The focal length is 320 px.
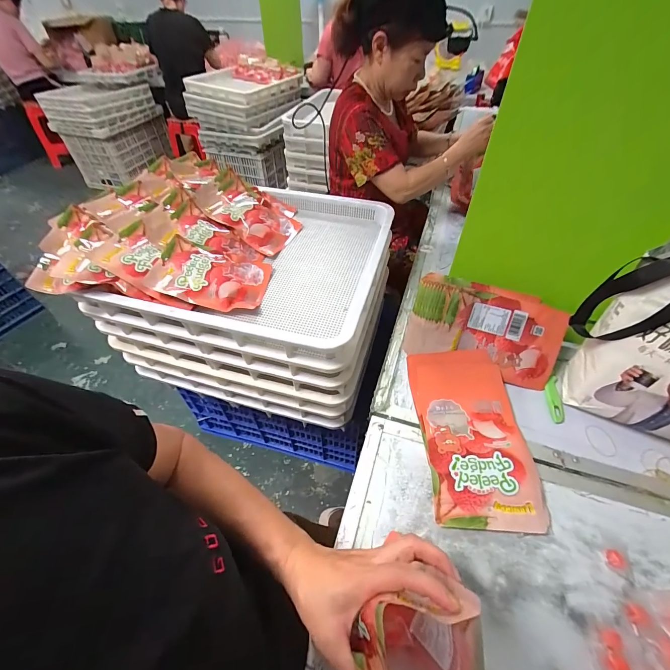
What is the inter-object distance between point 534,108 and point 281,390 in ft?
2.12

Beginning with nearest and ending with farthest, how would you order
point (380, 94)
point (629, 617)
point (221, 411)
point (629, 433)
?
1. point (629, 617)
2. point (629, 433)
3. point (380, 94)
4. point (221, 411)

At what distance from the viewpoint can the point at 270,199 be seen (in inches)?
34.44

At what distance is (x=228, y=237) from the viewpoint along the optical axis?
0.73 meters

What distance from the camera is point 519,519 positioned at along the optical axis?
18.18 inches

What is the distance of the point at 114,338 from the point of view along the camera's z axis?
0.76 meters

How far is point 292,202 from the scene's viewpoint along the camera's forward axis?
87.6cm

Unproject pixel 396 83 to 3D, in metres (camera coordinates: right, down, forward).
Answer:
(0.155, -0.634, 0.804)

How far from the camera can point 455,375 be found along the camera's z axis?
1.995 ft

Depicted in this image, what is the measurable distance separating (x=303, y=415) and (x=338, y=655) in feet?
1.70

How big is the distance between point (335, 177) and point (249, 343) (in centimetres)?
66.1

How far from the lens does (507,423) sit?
55.8 centimetres

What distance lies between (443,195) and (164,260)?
95.0 centimetres

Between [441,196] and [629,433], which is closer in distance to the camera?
[629,433]

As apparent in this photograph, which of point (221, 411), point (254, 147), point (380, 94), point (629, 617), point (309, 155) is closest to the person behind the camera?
point (629, 617)

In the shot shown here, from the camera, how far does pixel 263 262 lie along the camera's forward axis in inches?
29.30

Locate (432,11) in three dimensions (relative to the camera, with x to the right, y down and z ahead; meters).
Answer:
(0.223, -0.741, 0.731)

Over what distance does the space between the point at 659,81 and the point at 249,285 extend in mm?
690

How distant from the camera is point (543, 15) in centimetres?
34.7

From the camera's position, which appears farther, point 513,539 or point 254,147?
point 254,147

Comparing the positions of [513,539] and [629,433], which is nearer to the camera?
[513,539]

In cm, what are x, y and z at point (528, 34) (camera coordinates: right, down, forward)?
(22.3, -34.5, 36.7)

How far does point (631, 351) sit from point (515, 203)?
308 millimetres
